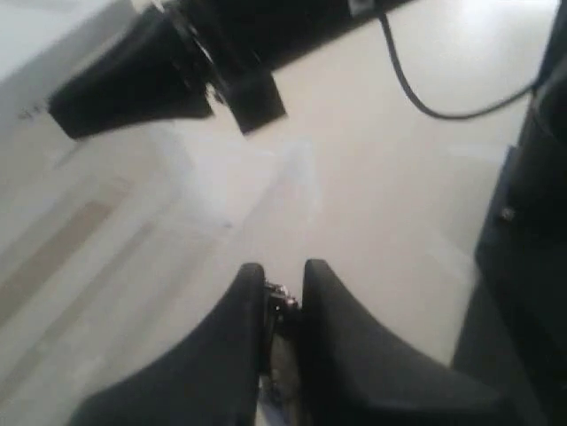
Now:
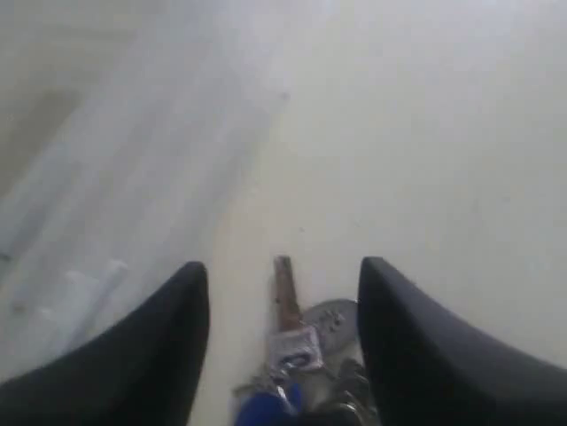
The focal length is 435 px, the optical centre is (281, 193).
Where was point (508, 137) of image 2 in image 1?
[363, 286]
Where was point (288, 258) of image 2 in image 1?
hidden
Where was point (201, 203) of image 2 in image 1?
[162, 296]
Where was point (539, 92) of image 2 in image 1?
[387, 259]
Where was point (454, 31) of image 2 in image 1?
[350, 203]
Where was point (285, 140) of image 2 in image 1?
[228, 259]
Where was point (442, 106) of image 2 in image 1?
[331, 255]
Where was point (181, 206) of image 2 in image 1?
[147, 295]
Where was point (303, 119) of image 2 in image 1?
[243, 245]
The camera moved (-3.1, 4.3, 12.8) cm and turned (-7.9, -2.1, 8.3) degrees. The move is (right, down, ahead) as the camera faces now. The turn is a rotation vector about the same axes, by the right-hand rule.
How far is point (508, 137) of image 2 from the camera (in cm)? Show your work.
Match in image 1: (363, 286)
Lens distortion: small
Corrected for the turn = (363, 286) rotated by (7.9, 2.1, -8.3) degrees = (386, 212)
Disparity in x = 386 − 508 = -122 px
Pixels from centre = 386 − 281 = 105 px
Depth = (focal length × move right − pixels from centre × move ahead) ÷ disparity = (435 × (-3.1) − 105 × 12.8) ÷ (-122) = (-1348.5 − 1344) ÷ (-122) = -2692.5 ÷ (-122) = 22.1 cm
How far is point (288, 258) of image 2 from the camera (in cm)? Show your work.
Match in image 1: hidden, so can't triangulate
Estimated depth ≈ 23.0 cm
